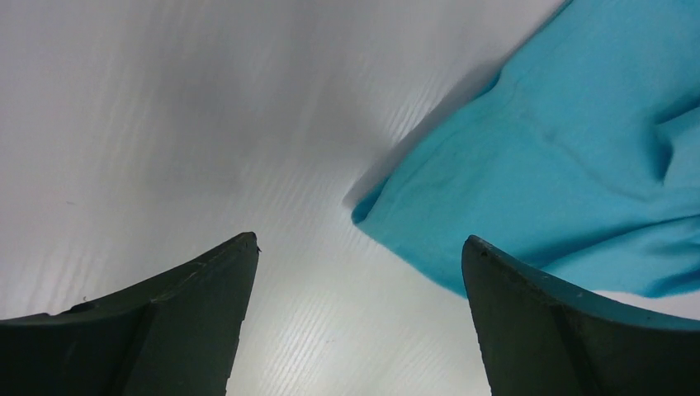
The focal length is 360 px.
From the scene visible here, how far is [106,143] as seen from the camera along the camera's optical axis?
5.94 inches

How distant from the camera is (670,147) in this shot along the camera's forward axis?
20.5 centimetres

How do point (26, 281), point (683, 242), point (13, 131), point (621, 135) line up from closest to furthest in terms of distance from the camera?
1. point (13, 131)
2. point (26, 281)
3. point (621, 135)
4. point (683, 242)

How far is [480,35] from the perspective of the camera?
160mm

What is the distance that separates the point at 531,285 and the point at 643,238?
0.20 metres

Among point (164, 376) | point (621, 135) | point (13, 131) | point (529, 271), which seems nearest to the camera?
point (164, 376)

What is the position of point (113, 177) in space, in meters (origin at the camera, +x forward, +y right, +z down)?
(0.158, -0.108, -0.009)

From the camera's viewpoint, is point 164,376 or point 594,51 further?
point 594,51

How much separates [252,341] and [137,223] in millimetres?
96

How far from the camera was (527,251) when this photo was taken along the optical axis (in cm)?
21.9

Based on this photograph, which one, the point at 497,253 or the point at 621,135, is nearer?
the point at 497,253

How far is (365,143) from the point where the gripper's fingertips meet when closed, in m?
0.05

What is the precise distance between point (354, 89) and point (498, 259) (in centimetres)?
9.5

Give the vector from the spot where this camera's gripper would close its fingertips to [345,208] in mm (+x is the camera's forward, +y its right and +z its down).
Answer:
(36, -5, -14)

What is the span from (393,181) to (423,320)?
102mm

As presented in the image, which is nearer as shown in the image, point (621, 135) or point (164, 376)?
point (164, 376)

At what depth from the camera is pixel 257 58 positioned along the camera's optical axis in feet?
0.49

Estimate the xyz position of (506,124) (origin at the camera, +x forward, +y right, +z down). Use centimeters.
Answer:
(18.0, 7.6, -3.7)

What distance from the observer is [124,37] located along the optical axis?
13.6cm

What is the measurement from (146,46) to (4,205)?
9.7 cm

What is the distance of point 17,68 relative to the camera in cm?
13.5

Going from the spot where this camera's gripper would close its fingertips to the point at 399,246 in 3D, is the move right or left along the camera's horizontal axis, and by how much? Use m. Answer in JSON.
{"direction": "right", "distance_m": 0.024}

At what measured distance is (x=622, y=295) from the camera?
0.26 metres

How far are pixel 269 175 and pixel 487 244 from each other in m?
0.10

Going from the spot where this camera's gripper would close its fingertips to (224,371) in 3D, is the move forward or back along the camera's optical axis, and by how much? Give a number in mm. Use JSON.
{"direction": "back", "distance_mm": 33}

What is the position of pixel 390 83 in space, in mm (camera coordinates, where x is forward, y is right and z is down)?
(162, 16, -52)

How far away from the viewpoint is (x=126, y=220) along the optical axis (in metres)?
0.17
